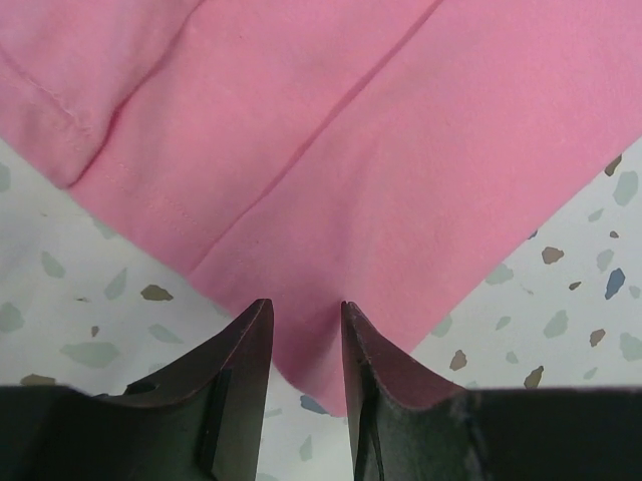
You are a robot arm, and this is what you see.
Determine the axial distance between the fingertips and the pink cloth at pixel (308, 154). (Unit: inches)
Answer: Ignoring sideways offset, the pink cloth at pixel (308, 154) is ahead of the fingertips along the approach axis by 2 in.
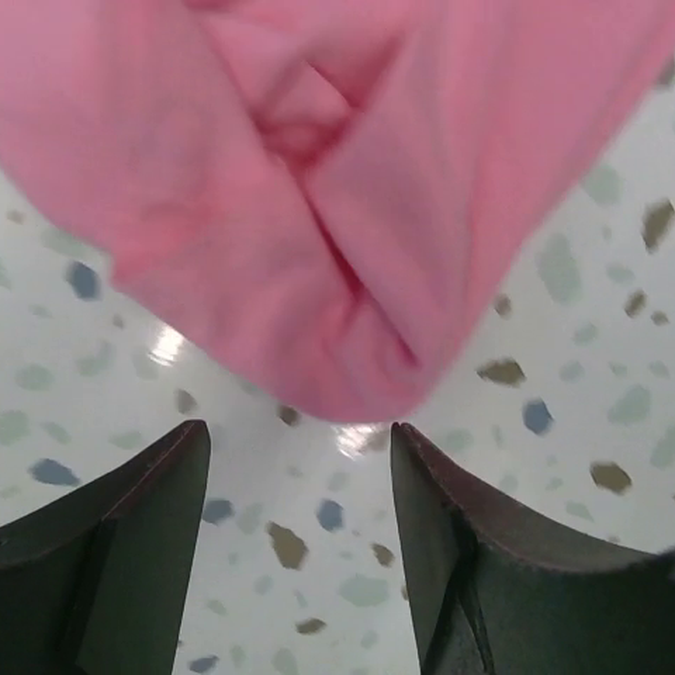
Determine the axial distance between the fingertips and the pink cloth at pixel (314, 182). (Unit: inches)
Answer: Ignoring sideways offset, the pink cloth at pixel (314, 182) is ahead of the fingertips along the approach axis by 3 in.
